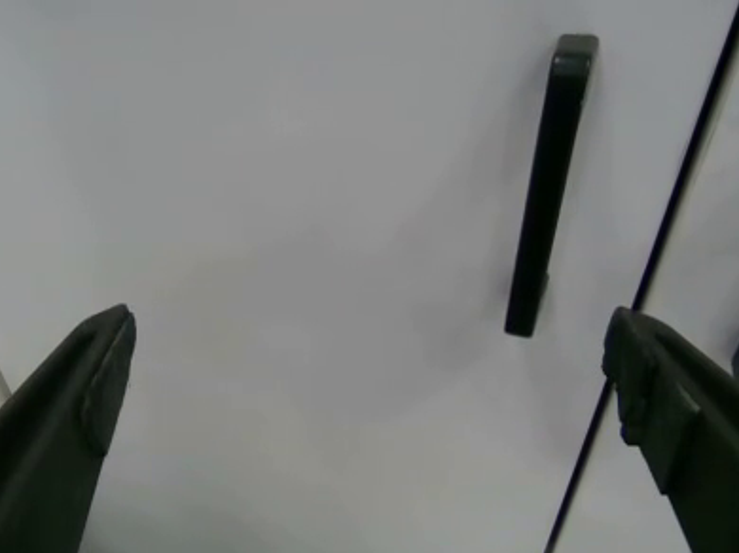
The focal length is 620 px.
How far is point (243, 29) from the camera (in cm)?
22.8
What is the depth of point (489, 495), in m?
0.327
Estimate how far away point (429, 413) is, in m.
0.308
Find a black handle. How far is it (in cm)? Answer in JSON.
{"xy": [575, 46], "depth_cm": 18.3}
